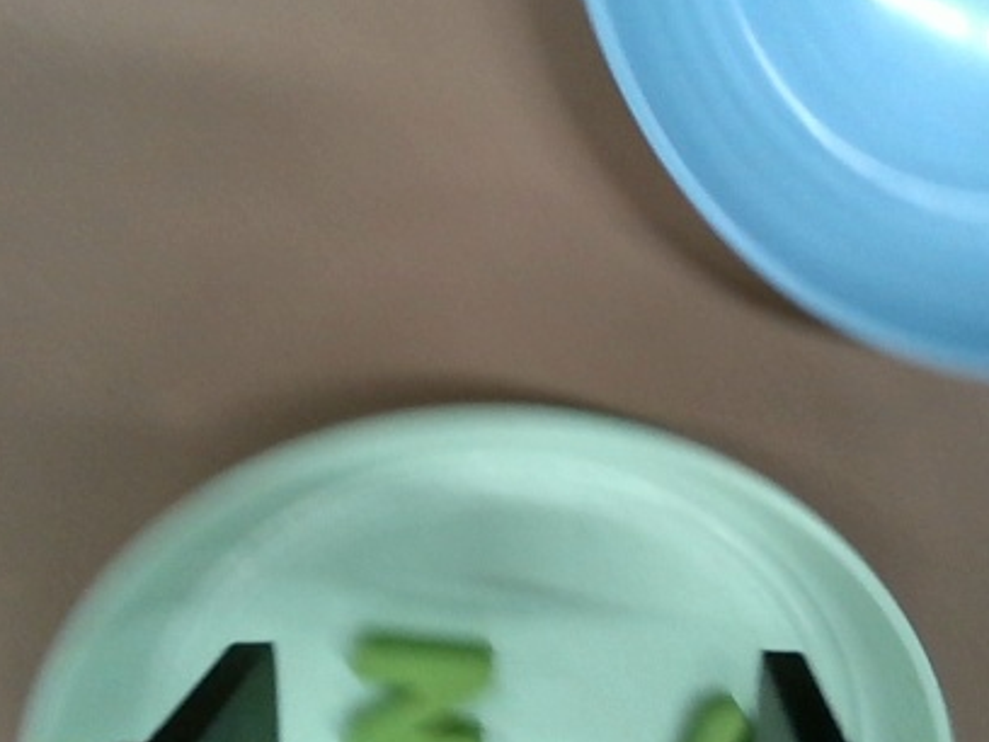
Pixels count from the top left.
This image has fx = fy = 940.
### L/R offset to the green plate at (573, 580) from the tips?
right: 1 centimetre

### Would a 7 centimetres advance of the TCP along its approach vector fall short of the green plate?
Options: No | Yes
No

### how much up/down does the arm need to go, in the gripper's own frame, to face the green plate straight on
up: 1 centimetre

